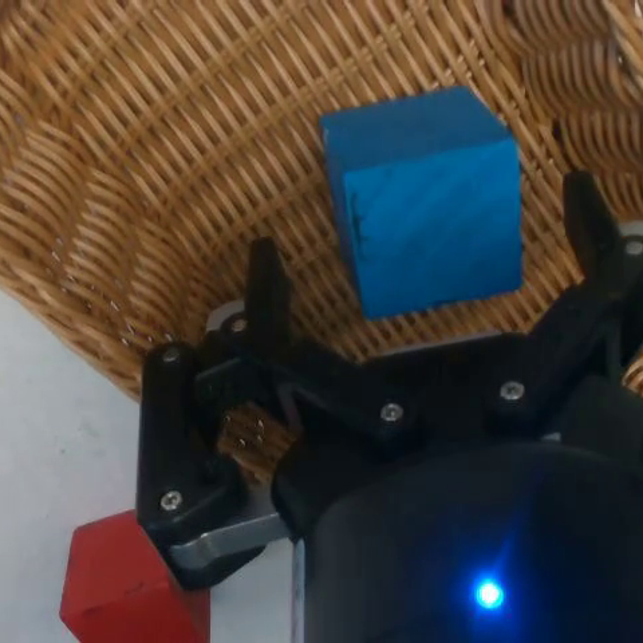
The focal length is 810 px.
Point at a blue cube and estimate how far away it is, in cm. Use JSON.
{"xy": [427, 201], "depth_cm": 22.8}
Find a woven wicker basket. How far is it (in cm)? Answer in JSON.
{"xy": [91, 174], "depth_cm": 26.4}
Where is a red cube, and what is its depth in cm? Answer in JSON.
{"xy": [125, 590], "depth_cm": 34.6}
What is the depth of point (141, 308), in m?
0.26
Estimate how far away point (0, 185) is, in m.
0.23
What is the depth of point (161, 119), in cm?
26.3
